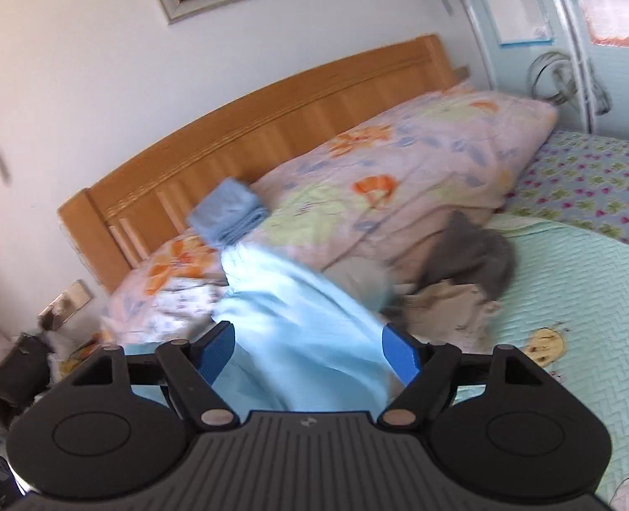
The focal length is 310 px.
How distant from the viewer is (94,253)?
2.440ft

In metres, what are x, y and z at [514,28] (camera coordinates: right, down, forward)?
(1.305, -1.469, 1.276)

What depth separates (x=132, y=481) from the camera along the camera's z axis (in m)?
0.034

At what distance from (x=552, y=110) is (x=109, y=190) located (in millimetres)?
1659

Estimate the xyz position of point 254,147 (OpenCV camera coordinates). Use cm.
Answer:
(-18.7, -33.9, 92.2)

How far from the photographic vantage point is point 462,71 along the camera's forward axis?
5.036 ft

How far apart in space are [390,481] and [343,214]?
638 mm

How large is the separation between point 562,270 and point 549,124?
79.4 centimetres

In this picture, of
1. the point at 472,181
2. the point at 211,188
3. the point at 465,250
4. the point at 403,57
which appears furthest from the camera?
the point at 403,57

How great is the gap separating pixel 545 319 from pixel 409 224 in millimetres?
340

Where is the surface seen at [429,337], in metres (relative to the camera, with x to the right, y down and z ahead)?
(0.173, 0.123, 0.434)

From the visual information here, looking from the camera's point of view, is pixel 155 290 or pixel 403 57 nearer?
pixel 155 290

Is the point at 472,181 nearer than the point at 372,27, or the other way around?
the point at 472,181

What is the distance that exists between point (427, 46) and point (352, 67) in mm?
513

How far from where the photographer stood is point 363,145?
0.837m

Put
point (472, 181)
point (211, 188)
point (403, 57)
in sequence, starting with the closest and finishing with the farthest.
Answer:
1. point (472, 181)
2. point (211, 188)
3. point (403, 57)

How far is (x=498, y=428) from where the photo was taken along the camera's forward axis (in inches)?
1.89

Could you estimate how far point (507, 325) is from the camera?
18.54 inches

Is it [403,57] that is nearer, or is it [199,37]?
[199,37]

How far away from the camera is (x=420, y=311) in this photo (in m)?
0.464

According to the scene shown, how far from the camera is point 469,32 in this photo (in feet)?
4.918

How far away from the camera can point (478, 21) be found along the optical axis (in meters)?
1.440

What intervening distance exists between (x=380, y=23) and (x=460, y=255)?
4.239 feet
